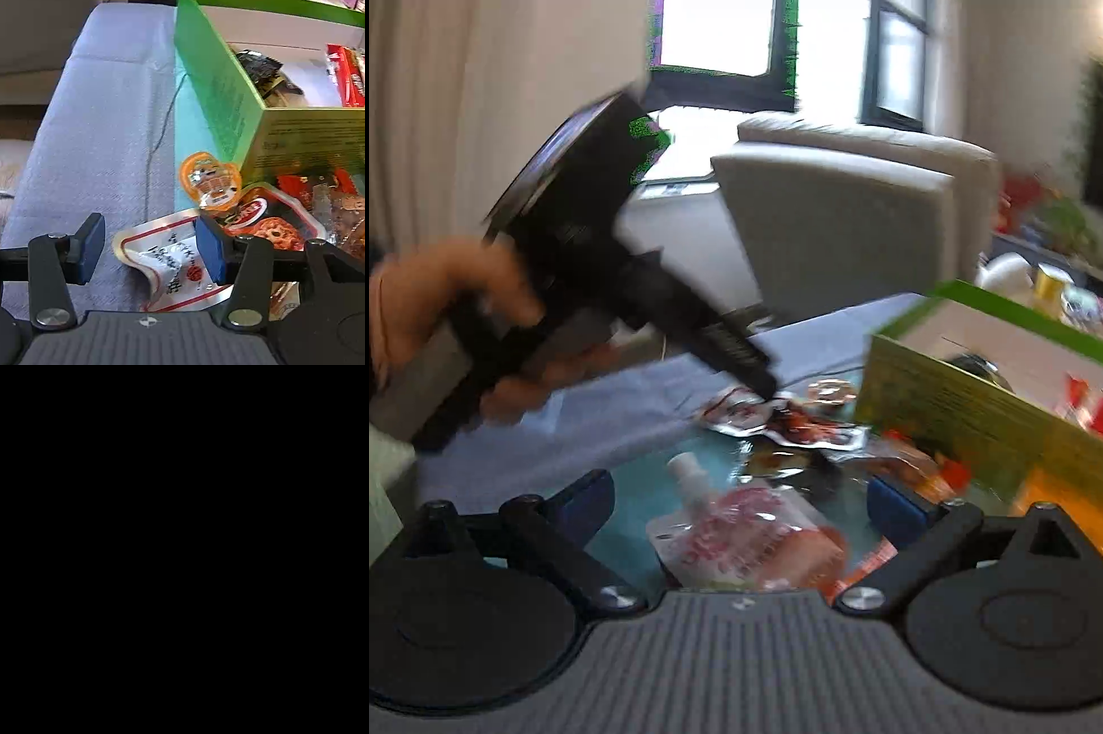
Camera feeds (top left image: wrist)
### When you look at this picture and think about how far things are from the camera, which would you say is nearer, the blue-grey cloth at <105, 115> or the orange jelly cup at <210, 178>?
The orange jelly cup

### Please report the distance between the lens and the green box at <341, 132>. [centimeters]
18.6 centimetres

### Length of the straight line joining the blue-grey cloth at <105, 115> and the dark packet at <262, 67>? [centimeters]
14.6 centimetres

### Before the grasp: does the orange jelly cup at <210, 178> fit within a 10 centimetres grip aperture? (yes/no)
Yes

